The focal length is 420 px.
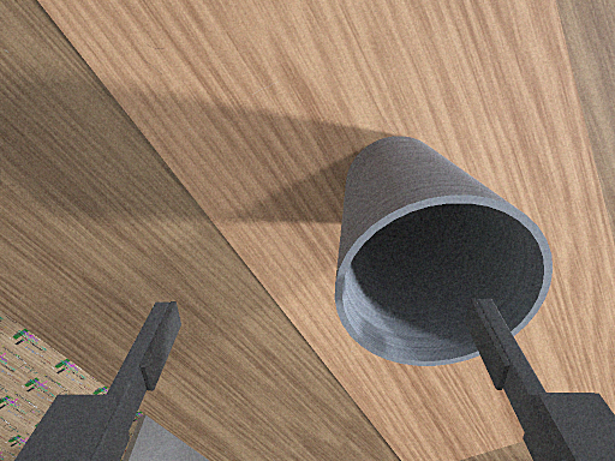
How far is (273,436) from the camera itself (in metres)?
0.375

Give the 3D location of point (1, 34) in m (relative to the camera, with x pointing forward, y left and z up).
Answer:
(0.210, 0.154, 0.099)

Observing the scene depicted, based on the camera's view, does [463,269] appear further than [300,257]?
No

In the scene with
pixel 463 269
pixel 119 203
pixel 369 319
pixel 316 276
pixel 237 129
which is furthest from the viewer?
pixel 316 276

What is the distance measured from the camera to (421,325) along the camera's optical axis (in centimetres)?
19.3

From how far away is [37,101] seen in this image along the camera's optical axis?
0.742 feet

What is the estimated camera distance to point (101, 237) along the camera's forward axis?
270 millimetres

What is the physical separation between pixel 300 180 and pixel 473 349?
13.1 centimetres

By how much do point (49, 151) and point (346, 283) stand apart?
19.0 cm

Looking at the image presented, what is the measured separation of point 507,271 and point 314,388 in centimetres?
21.5

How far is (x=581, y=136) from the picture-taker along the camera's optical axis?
23.3 cm

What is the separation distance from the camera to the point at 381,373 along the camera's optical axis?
33.1 cm

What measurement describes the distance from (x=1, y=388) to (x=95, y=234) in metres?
1.574

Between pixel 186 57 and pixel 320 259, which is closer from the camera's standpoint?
pixel 186 57

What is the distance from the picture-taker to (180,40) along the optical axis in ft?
0.686

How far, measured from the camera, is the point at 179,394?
1.138 ft

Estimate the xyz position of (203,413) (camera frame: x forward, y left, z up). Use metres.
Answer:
(0.360, 0.090, -0.159)
